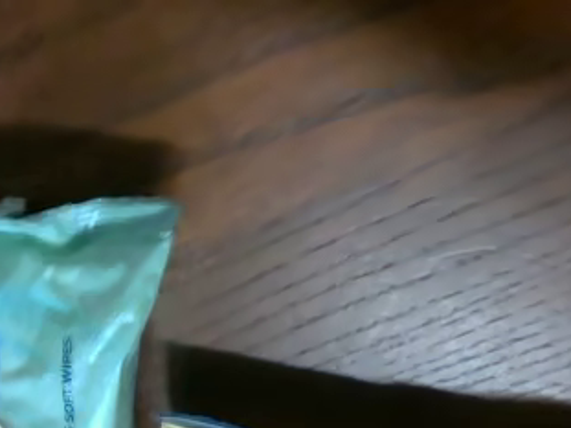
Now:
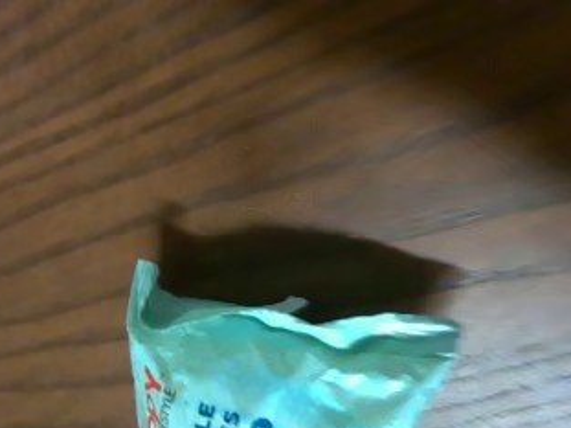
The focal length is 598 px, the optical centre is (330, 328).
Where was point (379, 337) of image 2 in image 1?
[93, 226]
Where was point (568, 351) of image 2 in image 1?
[309, 222]
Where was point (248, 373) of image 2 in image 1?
out of view
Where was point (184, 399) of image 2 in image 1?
out of view
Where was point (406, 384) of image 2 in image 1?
[123, 271]
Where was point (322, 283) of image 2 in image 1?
[49, 185]
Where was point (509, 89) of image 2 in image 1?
out of view
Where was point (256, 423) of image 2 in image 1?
out of view
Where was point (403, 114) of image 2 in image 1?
out of view
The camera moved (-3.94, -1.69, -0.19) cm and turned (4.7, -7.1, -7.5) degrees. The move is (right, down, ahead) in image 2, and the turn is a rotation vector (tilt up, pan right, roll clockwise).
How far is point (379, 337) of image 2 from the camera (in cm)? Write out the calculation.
In image 1: (93, 226)
Lens distortion: small
Without the rotation = (93, 226) rotated by (-4.7, 7.1, 7.5) degrees = (188, 255)
Shift in x = 188 − 379 = -191 px
Pixels from centre = 188 − 330 = -142 px
Depth = (focal length × move right − pixels from centre × move ahead) / shift = (598 × (-3.94) − (-142) × (-0.19)) / (-191) = (-2356.12 − 26.98) / (-191) = -2383.1 / (-191) = 12.5 cm
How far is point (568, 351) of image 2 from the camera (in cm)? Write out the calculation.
In image 1: (309, 222)
Lens distortion: small
Without the rotation = (309, 222) rotated by (-4.7, 7.1, 7.5) degrees = (394, 275)
Shift in x = 394 − 568 = -174 px
Pixels from centre = 394 − 330 = 64 px
Depth = (focal length × move right − pixels from centre × move ahead) / shift = (598 × (-3.94) − 64 × (-0.19)) / (-174) = (-2356.12 − (-12.16)) / (-174) = -2343.96 / (-174) = 13.5 cm
